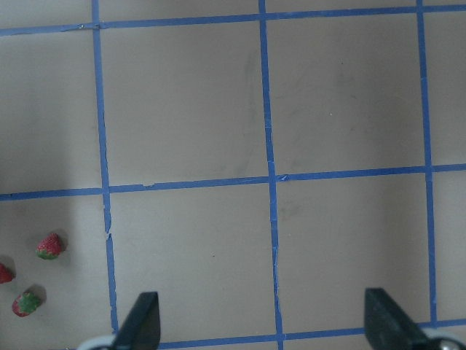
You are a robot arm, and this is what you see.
In the direction the gripper is pointing, how far off is the strawberry at (49, 248)?
Answer:
29.6 centimetres
In this wrist-cam shot, is the strawberry at (49, 248) right of the fingers? True or false?
Answer:
false
